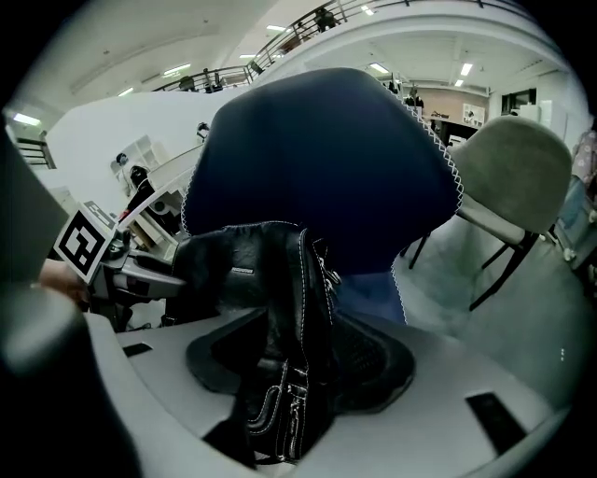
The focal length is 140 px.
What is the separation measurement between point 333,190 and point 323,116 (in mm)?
103

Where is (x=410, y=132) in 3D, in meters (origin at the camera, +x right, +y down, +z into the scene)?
(0.139, -0.134, 0.122)

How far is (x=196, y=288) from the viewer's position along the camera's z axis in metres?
0.18

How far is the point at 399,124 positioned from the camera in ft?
0.41

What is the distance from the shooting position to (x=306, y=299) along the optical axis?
0.369 feet

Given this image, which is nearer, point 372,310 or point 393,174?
point 393,174

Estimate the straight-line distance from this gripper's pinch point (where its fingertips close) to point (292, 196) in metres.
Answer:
0.15

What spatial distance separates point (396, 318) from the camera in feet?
0.77

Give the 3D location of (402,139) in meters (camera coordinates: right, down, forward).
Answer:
(0.128, -0.124, 0.129)

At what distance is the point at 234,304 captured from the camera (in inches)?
6.78

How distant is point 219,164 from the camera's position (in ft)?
0.68

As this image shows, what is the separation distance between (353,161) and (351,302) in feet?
0.88

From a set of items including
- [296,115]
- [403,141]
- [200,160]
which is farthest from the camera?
[200,160]

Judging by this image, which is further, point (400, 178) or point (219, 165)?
point (219, 165)

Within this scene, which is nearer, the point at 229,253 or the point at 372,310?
the point at 229,253

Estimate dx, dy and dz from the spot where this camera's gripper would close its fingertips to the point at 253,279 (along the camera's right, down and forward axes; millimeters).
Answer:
(-54, 0, 73)

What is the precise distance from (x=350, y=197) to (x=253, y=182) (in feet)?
0.48

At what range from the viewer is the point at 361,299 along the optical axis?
280 millimetres

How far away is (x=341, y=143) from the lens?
15.6 centimetres

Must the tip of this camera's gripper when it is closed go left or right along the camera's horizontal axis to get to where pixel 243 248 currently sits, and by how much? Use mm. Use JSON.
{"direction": "left", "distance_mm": 73}

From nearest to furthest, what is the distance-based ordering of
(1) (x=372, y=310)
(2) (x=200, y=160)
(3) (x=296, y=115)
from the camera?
(3) (x=296, y=115), (2) (x=200, y=160), (1) (x=372, y=310)

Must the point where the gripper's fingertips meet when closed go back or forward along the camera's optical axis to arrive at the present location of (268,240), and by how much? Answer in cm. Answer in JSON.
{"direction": "forward", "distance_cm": 6.7}

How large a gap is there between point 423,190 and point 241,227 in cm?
26.3

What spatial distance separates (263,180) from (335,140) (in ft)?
0.38

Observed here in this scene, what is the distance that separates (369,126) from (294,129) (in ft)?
0.33

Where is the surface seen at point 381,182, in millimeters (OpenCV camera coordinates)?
(107, -74, 160)

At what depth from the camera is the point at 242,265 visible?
19.2 cm
